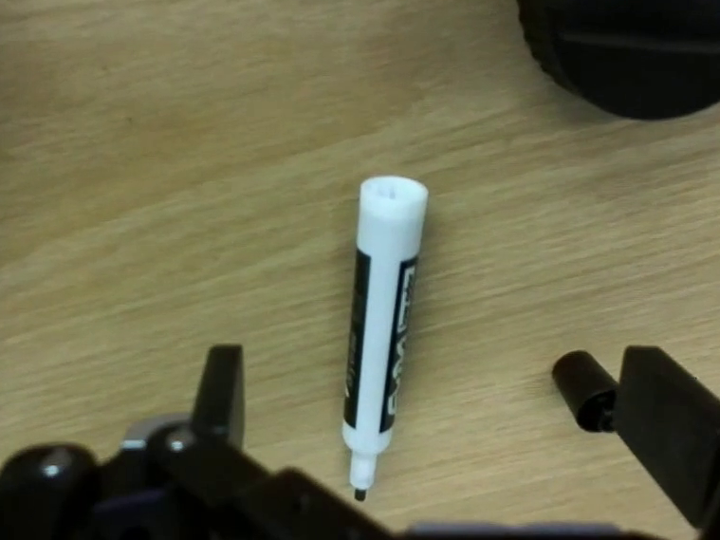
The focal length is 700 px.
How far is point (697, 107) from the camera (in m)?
0.178
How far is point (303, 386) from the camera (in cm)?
23.4
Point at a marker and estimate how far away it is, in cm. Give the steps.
Location: (382, 315)
Endpoints: (350, 334), (404, 341)
Size in pixels = √((404 − 350)² + (341 − 334)²) = 54 px
Actual size ≈ 1.6 cm
Depth = focal length × actual size ÷ size in pixels = 700 × 1.6 ÷ 54 = 20.7 cm
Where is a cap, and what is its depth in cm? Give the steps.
Location: (579, 385)
Endpoints: (568, 353), (612, 431)
Size in pixels = √((612 − 568)² + (431 − 353)²) = 90 px
Actual size ≈ 2.9 cm
Depth = focal length × actual size ÷ size in pixels = 700 × 2.9 ÷ 90 = 22.6 cm
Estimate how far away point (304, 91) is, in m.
0.185
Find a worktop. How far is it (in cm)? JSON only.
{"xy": [113, 214], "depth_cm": 19.5}
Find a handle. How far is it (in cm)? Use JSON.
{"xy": [691, 8], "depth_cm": 12.8}
